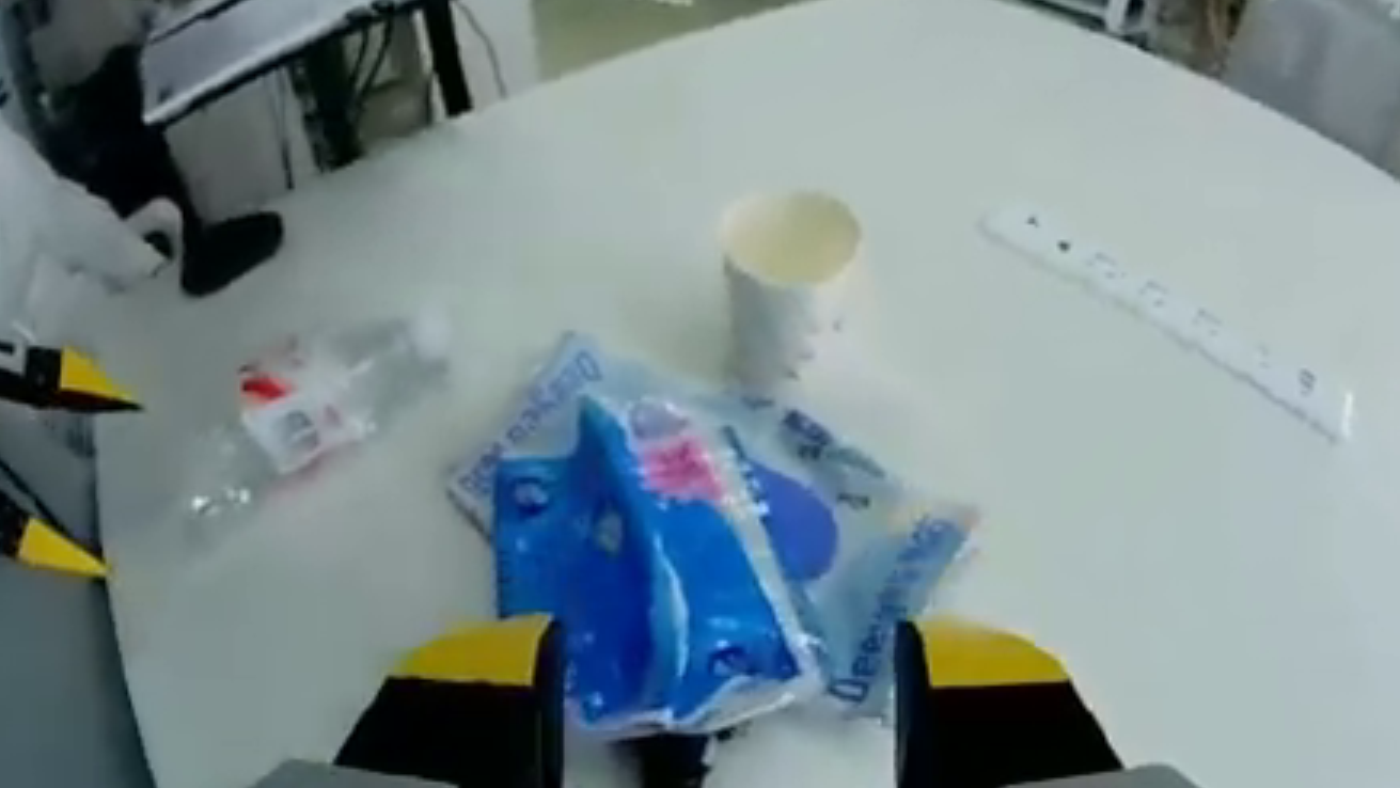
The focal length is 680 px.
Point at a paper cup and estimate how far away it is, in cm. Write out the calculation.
Position in the image: (786, 245)
Edge pixels: (791, 193), (791, 382)
Apparent span = 382 - 193 = 189 px
Physical span ~ 9.0 cm
Distance from the camera = focal length * physical span / apparent span = 680 * 9.0 / 189 = 32.4 cm
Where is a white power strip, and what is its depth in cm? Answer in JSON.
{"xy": [1020, 229], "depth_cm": 43.5}
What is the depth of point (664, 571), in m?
0.216
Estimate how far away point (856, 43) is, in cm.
72.0
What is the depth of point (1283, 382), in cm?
31.2
